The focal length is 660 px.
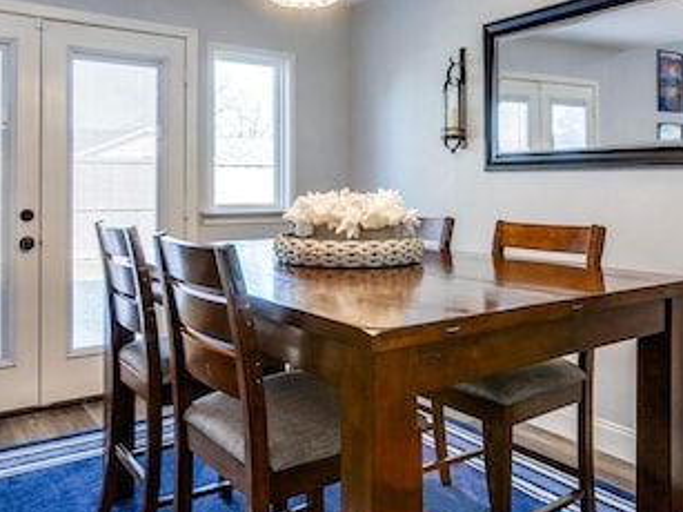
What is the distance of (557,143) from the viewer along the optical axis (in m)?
2.93

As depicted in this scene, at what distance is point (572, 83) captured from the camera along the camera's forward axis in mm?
2834

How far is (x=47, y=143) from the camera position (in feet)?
10.8

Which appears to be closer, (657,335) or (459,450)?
(657,335)

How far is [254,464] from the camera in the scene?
4.59 feet

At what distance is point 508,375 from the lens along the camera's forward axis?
1840mm

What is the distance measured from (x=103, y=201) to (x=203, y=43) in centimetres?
105

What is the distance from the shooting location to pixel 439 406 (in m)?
2.29

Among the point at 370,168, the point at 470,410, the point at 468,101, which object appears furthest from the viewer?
the point at 370,168

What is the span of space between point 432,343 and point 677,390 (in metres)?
0.79

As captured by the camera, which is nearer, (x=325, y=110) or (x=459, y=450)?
(x=459, y=450)

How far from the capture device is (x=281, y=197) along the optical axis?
13.5ft

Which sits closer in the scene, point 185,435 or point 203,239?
point 185,435

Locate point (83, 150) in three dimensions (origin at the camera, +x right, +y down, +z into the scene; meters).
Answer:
(-1.31, -0.55, 3.42)

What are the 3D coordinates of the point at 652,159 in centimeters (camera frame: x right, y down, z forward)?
(123, -39, 254)

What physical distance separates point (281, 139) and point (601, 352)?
2.26 metres

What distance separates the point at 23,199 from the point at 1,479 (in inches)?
50.8

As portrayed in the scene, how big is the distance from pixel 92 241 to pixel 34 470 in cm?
118

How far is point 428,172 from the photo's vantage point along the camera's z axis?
12.2ft

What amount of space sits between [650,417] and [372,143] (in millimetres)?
2786

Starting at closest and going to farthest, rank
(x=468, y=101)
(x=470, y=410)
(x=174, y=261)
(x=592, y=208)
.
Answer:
(x=174, y=261) < (x=470, y=410) < (x=592, y=208) < (x=468, y=101)

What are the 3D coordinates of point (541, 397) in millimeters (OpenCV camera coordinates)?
(531, 365, 1781)

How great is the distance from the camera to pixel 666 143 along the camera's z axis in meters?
2.49
